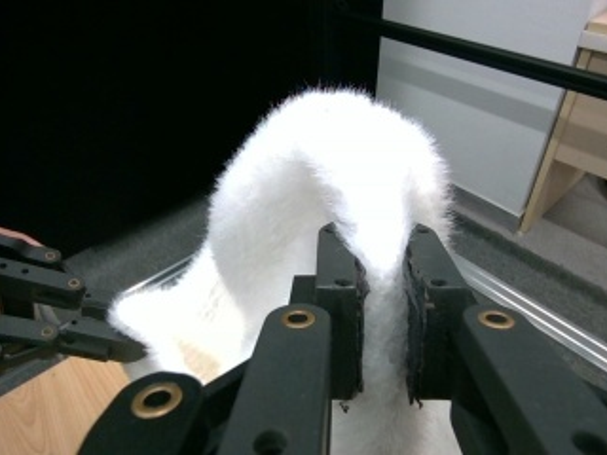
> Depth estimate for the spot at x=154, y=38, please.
about 1.313m
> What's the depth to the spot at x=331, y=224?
about 0.116m
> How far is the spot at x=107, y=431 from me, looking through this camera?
about 0.052m
